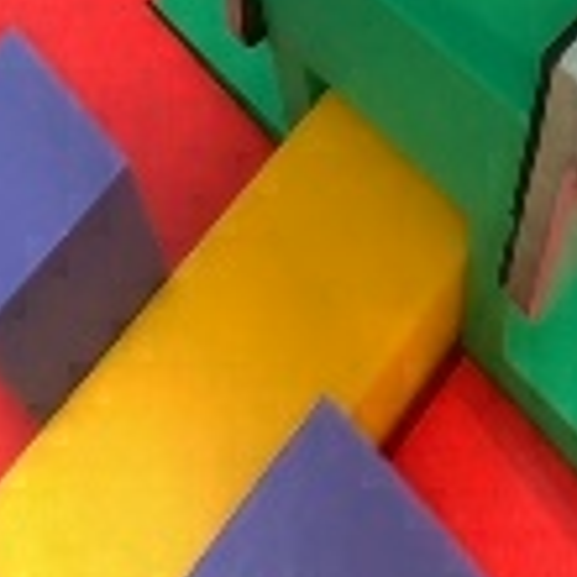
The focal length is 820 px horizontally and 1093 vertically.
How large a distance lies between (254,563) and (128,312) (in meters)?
0.05

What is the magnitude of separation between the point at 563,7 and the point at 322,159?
49 millimetres

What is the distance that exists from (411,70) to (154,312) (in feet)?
0.18

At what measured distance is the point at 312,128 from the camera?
0.15 metres

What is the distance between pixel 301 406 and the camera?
137mm

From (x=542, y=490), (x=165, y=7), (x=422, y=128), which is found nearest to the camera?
(x=422, y=128)

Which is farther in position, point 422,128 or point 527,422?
point 527,422

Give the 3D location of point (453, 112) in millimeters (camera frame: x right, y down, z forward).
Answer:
(26, -20, 125)

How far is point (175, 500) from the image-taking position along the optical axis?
0.13m

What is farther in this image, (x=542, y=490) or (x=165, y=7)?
(x=165, y=7)

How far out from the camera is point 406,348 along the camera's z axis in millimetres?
141

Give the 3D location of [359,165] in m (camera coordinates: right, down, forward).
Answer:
(0.013, -0.017, 0.150)

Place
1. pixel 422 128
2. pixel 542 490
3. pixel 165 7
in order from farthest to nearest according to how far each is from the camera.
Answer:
pixel 165 7
pixel 542 490
pixel 422 128

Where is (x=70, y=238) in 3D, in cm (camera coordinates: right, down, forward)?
(-3.2, -0.6, 12.3)

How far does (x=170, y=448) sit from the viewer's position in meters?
0.14

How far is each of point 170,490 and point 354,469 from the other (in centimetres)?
4.1

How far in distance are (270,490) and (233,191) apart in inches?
3.44

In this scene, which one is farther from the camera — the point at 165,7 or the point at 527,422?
the point at 165,7

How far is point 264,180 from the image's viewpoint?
5.87 inches

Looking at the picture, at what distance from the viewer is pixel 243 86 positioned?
188 mm

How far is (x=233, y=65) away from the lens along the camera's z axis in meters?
0.19

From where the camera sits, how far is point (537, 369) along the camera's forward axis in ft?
0.51
